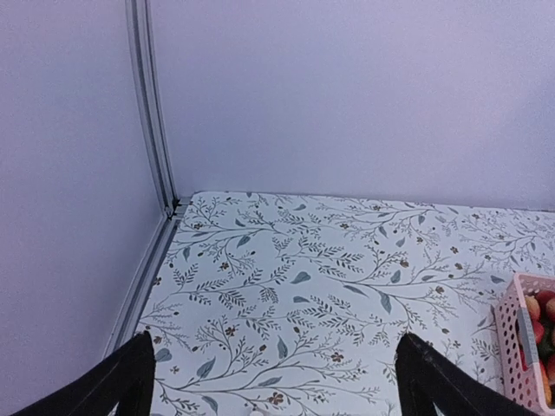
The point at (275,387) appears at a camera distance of 29.4 cm.
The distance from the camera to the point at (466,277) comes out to 41.3 cm.
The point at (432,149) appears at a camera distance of 51.6 cm.
